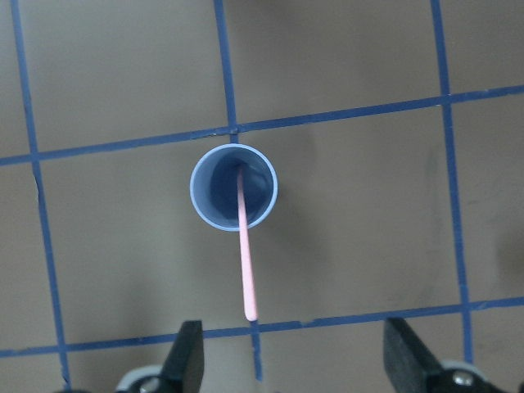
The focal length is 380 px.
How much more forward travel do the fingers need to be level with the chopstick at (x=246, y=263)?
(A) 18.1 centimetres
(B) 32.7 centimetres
A
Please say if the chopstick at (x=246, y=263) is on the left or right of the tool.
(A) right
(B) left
B
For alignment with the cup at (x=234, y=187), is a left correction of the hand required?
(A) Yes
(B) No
A
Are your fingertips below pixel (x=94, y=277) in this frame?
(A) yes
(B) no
A
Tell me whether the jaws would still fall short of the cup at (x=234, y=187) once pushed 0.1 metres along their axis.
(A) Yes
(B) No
A
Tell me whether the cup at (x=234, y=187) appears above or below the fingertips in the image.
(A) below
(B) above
B
